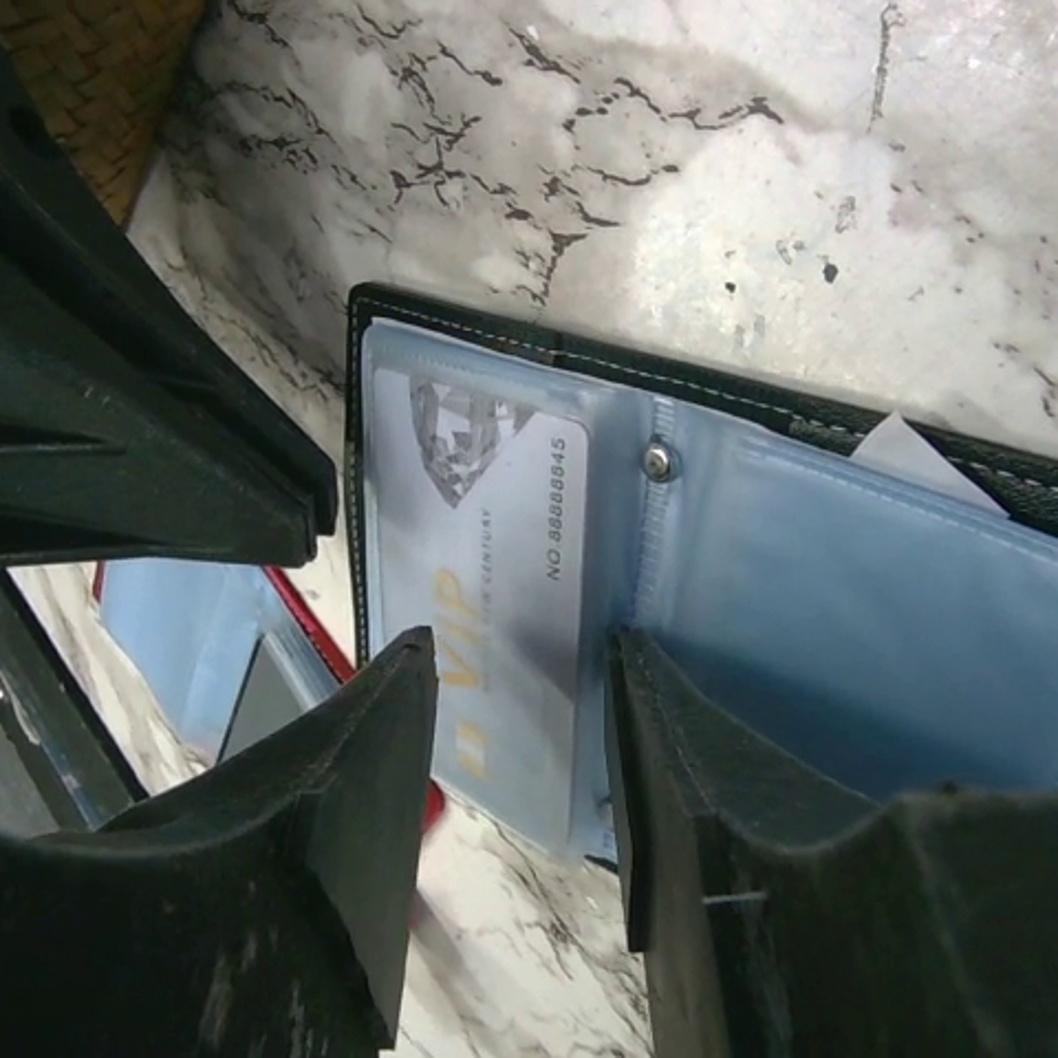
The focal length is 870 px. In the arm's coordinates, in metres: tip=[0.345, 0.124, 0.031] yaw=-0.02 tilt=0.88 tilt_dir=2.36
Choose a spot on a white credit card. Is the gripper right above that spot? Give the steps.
White credit card: at (474, 474)
Going straight down, the gripper lands at: (544, 638)
Gap right in the picture ≈ -0.015 m
Gap up in the picture ≈ 0.028 m
Picture right, in the arm's axes = (cos(yaw), sin(yaw)) = (cos(-0.02), sin(-0.02)) = (1.000, -0.020)
Picture up, in the arm's axes = (-sin(yaw), cos(yaw)) = (0.020, 1.000)
Move = gap right × picture right + gap up × picture up = -0.015 × (1.000, -0.020) + 0.028 × (0.020, 1.000) = (-0.014, 0.028) m
New position = tip + move = (0.345, 0.124) + (-0.014, 0.028) = (0.331, 0.152) m
Distance to move = √((-0.014)² + 0.028²) = 0.031 m
Lined up (within 0.02 m)? 0.031 ≥ 0.02, so no
